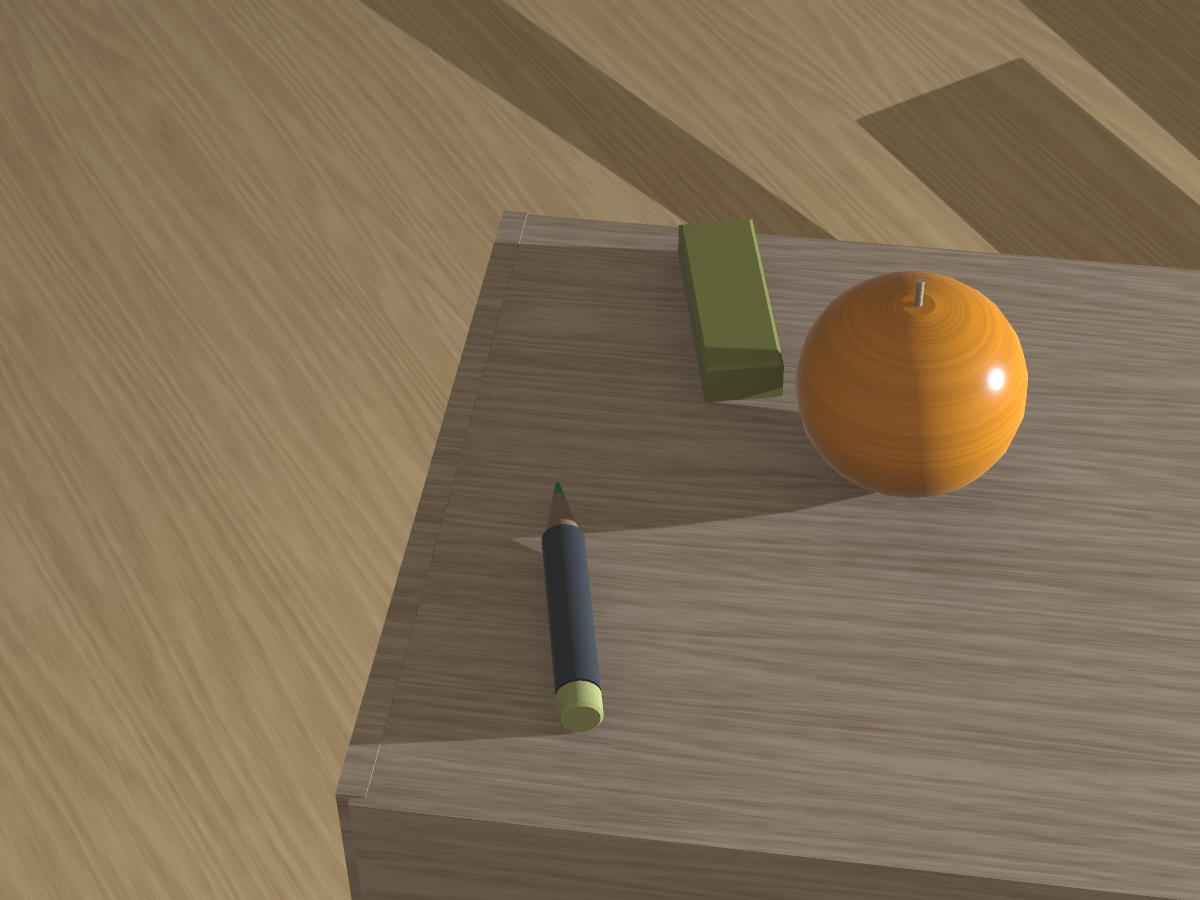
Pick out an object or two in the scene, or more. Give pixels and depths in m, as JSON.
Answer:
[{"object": "marker", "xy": [570, 620], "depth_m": 0.781}]

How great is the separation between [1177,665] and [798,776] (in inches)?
5.11

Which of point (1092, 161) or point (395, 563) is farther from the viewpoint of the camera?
point (1092, 161)

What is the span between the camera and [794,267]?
3.033ft

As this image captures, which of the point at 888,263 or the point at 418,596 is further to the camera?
the point at 888,263

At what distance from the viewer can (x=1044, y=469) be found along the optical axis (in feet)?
2.774

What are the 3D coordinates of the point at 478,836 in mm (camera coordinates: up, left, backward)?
(-118, 37, -749)

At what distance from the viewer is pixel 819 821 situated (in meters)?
0.741

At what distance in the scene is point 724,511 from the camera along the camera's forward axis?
0.834 metres

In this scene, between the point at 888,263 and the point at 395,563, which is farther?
the point at 395,563

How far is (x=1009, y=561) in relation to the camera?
81.5 cm

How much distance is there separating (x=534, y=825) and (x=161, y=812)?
189.5 cm

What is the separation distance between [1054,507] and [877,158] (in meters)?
2.542

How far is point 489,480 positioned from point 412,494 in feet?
6.736

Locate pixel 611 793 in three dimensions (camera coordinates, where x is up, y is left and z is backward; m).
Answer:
(-0.105, -0.004, -0.750)

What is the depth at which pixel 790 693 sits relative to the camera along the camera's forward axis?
0.776 m

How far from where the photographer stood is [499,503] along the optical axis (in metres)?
0.839

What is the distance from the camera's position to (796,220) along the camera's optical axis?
127.55 inches
